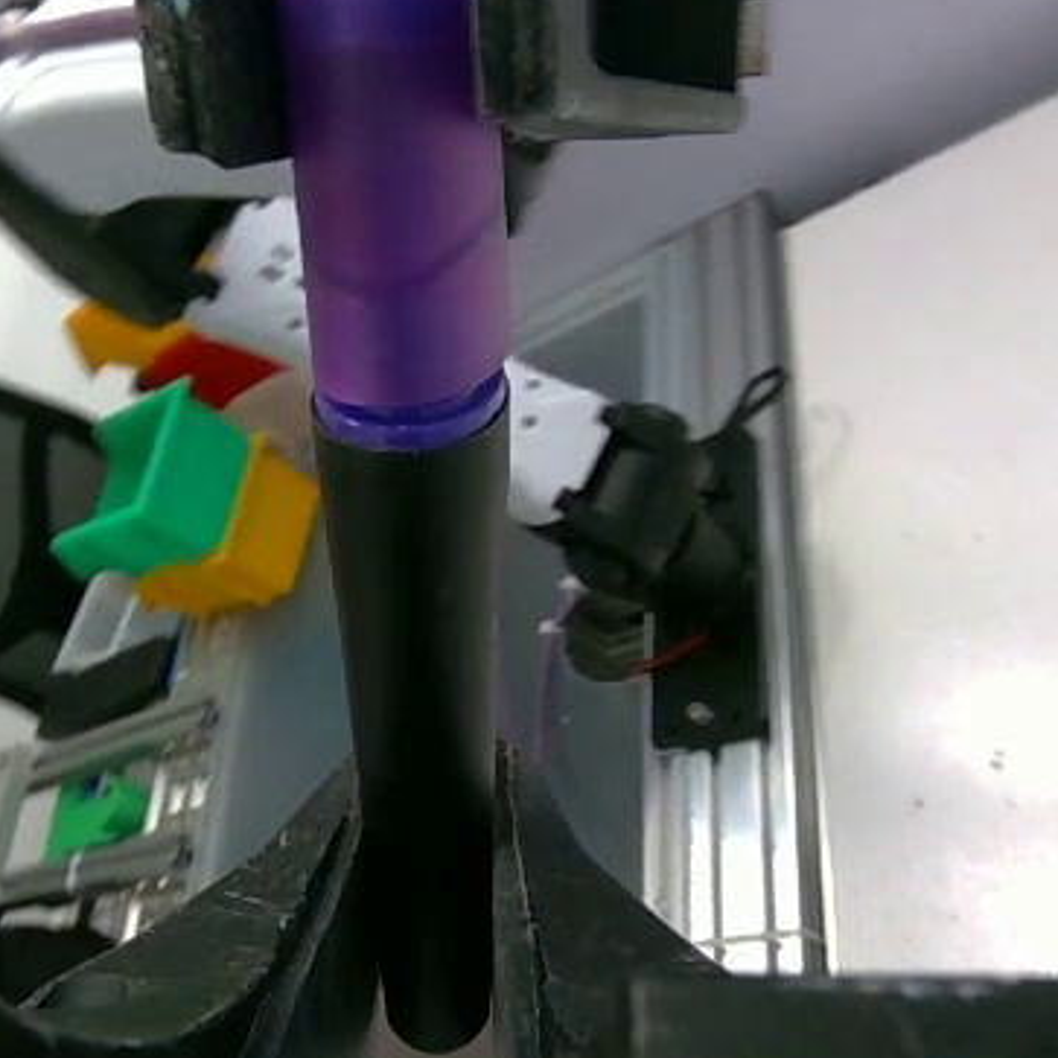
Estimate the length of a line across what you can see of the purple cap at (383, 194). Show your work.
Real span ≈ 1.5 cm
Edges: (297, 203), (503, 183)
Span in pixels = sqrt((503 - 297)^2 + (203 - 183)^2) = 207 px
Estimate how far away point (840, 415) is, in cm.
66.2
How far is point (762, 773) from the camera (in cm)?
59.3
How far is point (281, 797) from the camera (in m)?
0.858
